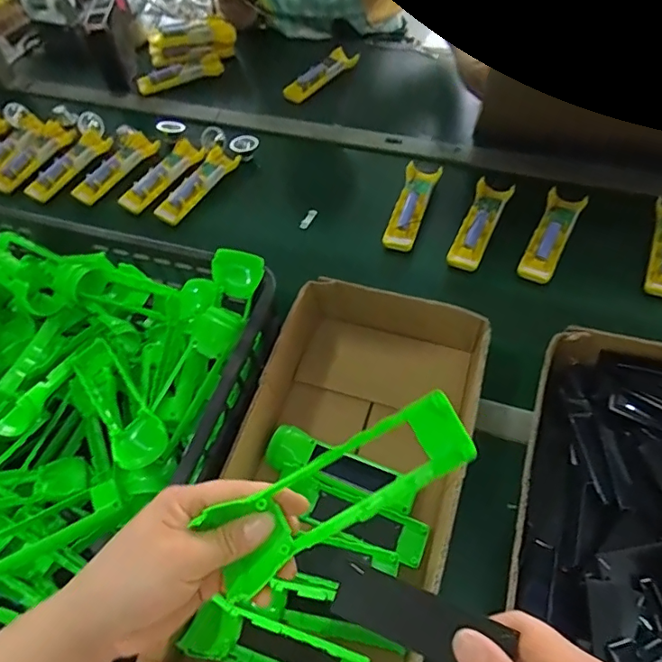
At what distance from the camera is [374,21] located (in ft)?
3.727

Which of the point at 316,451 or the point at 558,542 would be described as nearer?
the point at 558,542

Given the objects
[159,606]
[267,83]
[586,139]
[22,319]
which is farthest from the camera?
[267,83]

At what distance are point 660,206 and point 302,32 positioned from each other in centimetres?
82.2

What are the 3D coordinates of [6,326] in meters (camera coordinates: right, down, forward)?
(-0.408, -0.006, 0.648)

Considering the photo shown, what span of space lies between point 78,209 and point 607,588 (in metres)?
0.906

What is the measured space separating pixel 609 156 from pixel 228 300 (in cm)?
64.4

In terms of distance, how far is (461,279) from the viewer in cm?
72.7

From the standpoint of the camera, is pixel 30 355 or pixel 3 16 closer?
pixel 30 355

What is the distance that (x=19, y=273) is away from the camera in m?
0.615

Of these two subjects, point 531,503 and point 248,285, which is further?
point 248,285

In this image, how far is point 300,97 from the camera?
98.9 cm

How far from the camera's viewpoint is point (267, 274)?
1.800 feet

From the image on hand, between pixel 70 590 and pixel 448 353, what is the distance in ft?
1.558

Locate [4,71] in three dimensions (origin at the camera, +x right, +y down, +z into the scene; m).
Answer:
(-0.702, -0.558, 1.108)

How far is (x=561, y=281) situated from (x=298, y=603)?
52.9 centimetres

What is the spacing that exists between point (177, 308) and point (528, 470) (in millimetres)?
412

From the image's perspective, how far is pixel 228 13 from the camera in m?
1.036

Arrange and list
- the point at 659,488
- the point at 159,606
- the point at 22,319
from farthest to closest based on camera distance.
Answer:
1. the point at 22,319
2. the point at 659,488
3. the point at 159,606

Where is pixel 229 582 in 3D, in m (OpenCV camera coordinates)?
(-0.058, 0.145, 0.297)

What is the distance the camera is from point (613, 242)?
0.727 metres

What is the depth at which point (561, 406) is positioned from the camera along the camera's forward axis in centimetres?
53.6

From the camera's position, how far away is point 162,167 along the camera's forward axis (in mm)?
862
